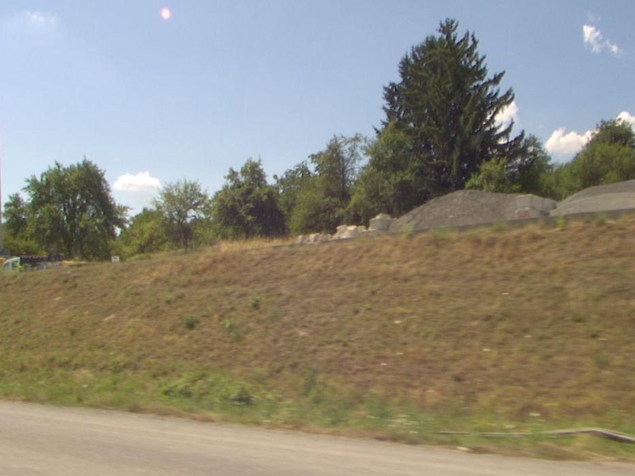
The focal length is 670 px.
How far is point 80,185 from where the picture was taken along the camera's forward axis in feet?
222

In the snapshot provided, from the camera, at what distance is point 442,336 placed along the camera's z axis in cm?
1258

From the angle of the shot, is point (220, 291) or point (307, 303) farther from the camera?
point (220, 291)

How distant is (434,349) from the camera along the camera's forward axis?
1224 cm

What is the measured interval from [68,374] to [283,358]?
5292 mm

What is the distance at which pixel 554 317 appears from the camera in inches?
476

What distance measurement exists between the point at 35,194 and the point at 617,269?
65.5 m

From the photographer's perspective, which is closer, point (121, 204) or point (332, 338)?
point (332, 338)

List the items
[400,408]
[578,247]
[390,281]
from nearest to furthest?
[400,408], [578,247], [390,281]

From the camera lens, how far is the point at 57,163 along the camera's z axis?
66.4 meters

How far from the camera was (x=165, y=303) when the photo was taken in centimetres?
1751

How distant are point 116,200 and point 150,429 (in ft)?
227

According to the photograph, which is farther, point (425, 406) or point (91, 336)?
point (91, 336)

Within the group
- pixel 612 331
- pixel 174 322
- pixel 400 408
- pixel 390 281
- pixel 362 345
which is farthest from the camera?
pixel 174 322

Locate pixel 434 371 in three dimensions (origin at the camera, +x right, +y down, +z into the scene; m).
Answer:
(2.05, 2.26, 11.70)

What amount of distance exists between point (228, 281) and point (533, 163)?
50.2 metres

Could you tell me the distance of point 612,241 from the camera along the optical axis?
13.9 m

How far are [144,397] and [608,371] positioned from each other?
298 inches

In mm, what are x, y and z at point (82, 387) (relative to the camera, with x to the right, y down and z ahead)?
(-4258, 2595, 11777)

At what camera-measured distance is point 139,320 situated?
17.0 m

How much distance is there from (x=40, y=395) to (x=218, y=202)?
58879mm

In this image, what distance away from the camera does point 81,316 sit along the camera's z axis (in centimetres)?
1798

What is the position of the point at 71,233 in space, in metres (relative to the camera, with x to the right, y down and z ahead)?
(-23.98, -0.37, 64.76)
